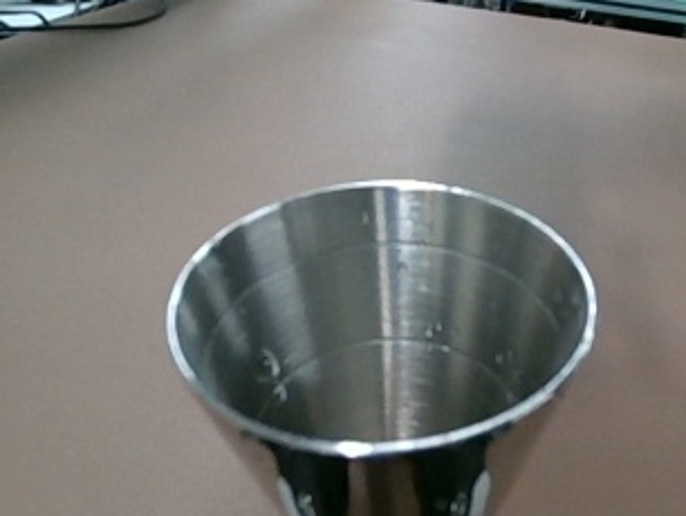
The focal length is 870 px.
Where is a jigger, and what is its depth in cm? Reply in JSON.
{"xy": [375, 335], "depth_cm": 13.0}
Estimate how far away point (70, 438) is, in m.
0.29
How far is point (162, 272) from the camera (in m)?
0.40
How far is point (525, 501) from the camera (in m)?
0.28
